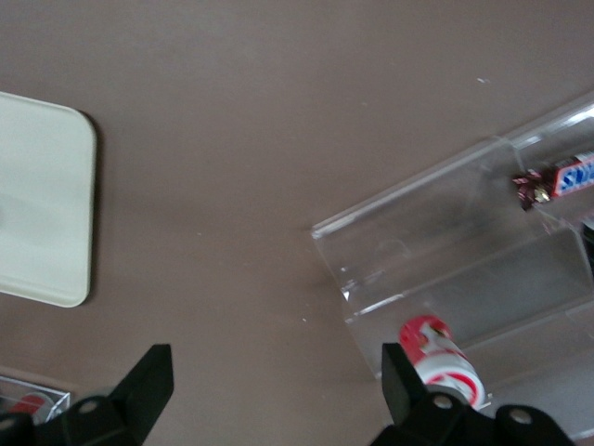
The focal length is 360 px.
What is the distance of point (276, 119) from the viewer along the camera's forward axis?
403 mm

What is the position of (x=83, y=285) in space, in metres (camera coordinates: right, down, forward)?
(-0.293, 0.084, 0.478)

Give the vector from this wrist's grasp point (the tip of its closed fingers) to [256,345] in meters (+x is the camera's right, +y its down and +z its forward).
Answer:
(-0.051, 0.112, 0.332)

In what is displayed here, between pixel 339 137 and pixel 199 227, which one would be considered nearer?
pixel 339 137

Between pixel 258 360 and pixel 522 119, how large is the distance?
1.435 ft

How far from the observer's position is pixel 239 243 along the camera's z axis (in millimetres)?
448

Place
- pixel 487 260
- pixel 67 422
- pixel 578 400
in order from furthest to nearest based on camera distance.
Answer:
pixel 578 400 > pixel 487 260 > pixel 67 422

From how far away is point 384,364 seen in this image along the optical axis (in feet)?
0.428

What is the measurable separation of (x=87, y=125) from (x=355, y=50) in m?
0.319

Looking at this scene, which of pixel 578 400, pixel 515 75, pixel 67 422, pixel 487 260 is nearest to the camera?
pixel 67 422

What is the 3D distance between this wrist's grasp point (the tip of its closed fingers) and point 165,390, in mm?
48

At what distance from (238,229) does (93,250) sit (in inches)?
7.89

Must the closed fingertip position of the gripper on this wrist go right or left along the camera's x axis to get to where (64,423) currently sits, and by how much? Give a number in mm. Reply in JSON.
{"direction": "left", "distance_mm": 51}

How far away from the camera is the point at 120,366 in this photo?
1.697 feet

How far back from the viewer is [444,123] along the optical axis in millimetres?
387

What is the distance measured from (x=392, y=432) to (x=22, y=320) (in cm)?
61.0

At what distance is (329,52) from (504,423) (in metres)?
0.373

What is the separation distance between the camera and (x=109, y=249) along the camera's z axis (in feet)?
1.531

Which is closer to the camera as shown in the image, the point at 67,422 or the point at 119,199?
the point at 67,422

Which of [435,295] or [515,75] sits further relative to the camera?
[435,295]

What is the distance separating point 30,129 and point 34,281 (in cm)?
20.5

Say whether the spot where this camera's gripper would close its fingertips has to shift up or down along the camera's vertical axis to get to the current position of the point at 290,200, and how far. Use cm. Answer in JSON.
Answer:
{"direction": "up", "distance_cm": 8.1}

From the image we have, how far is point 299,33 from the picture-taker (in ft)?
1.236

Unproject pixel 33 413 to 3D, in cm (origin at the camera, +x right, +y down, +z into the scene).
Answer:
(-38.5, 27.4, 51.1)

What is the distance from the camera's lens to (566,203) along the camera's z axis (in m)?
0.396

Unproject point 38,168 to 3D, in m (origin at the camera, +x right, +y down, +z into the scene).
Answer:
(-0.328, -0.068, 0.442)

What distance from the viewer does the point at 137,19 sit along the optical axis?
38.7 centimetres
